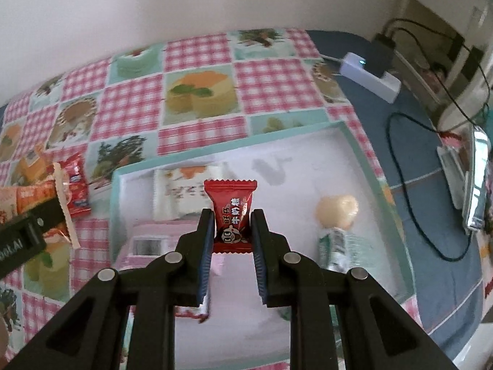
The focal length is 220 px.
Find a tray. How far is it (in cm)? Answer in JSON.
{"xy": [360, 157], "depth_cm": 23.3}
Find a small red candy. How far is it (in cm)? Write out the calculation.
Pixel: (230, 212)
Edge pixels: (230, 179), (230, 253)
Span in pixels = 253 − 179 = 74 px
Real span ≈ 4.0 cm
Depth = focal length × real span ÷ span in pixels = 220 × 4.0 ÷ 74 = 11.9 cm
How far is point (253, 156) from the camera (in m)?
0.264
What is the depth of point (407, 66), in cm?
36.3
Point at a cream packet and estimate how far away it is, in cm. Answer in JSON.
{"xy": [186, 191], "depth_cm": 22.7}
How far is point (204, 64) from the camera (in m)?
0.362
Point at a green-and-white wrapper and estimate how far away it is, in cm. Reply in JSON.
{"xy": [338, 245], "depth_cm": 16.8}
